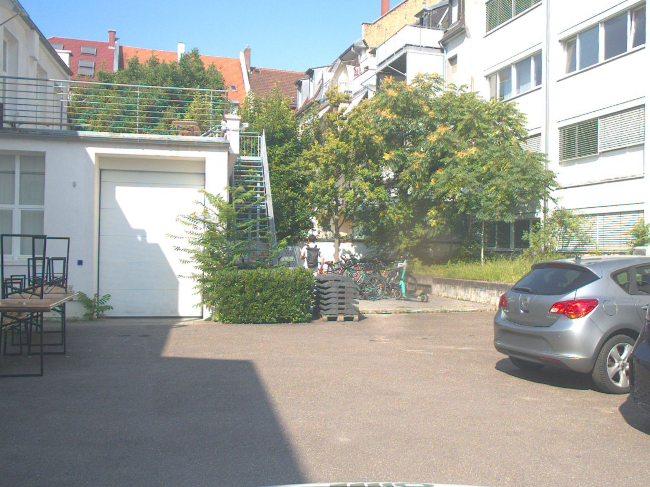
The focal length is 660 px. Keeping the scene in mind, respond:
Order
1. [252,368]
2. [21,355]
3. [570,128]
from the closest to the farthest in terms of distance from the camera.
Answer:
1. [252,368]
2. [21,355]
3. [570,128]

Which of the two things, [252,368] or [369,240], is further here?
[369,240]

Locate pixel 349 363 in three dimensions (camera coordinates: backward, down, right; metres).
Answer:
(-8.91, 1.56, 0.34)

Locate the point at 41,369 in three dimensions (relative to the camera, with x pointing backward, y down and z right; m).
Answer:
(-8.06, 1.46, -3.42)

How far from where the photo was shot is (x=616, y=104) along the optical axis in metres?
20.7

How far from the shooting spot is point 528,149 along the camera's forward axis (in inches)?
962

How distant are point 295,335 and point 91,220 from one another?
238 inches

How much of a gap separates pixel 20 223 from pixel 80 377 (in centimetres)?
879

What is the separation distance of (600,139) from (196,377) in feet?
59.4

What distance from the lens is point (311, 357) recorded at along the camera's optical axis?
30.9ft

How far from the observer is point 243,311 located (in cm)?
1352

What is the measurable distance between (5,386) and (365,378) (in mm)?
3924

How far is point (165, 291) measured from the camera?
16.0m

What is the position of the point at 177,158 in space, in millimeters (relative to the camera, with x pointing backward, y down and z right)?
(-15714, -1927, -3506)

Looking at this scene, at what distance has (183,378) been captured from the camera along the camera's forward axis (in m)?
7.57

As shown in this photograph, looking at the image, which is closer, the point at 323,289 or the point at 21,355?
the point at 21,355

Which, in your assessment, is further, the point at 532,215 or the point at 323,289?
the point at 532,215

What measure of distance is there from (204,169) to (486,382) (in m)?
10.2

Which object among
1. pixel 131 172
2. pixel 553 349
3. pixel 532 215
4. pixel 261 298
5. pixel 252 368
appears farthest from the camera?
pixel 532 215

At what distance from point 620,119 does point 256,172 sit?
12.2 m

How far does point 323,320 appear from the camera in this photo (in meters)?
14.3

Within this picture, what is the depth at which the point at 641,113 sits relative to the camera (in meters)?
19.8

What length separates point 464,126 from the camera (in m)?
23.3
